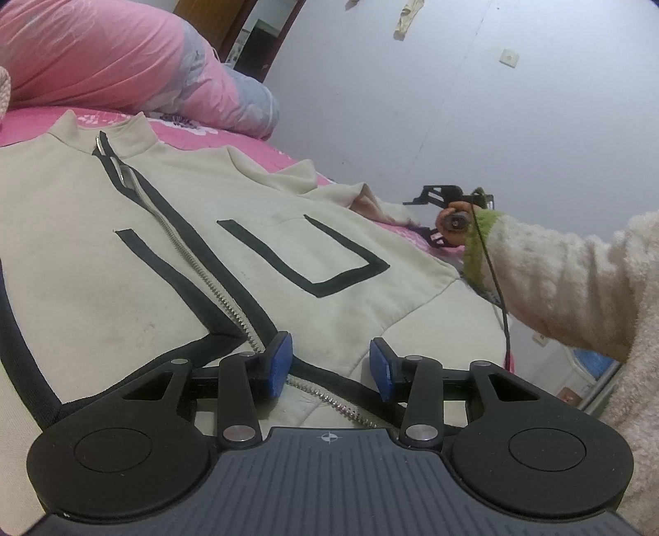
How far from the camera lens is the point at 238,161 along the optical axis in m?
0.44

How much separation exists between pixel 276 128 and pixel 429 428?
1997 mm

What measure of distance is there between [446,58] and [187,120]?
1.27 metres

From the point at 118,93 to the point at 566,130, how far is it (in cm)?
163.8

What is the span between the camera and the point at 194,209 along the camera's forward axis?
0.842 ft

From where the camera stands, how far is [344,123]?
61.19 inches

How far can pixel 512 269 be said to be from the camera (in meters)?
0.39

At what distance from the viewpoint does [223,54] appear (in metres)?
2.08

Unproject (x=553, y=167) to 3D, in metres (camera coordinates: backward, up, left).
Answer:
(-1.064, 0.468, -0.992)

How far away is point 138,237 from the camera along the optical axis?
0.608 feet

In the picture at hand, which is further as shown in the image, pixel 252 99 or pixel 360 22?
pixel 360 22

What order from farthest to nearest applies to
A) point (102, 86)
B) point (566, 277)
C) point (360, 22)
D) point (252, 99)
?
point (360, 22)
point (252, 99)
point (102, 86)
point (566, 277)

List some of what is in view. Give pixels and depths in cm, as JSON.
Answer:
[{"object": "small white switch plate", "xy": [510, 57], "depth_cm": 104.4}, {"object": "pale wall", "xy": [474, 103], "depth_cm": 119.6}, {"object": "rolled pink-and-grey quilt", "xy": [124, 62], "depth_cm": 42.1}]

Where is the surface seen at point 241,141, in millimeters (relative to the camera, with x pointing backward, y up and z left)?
(-789, 366, 251)

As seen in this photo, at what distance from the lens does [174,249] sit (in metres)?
0.20

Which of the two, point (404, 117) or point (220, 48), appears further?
point (220, 48)

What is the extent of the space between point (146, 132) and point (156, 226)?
10.47 inches

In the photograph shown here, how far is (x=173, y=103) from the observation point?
2.155ft
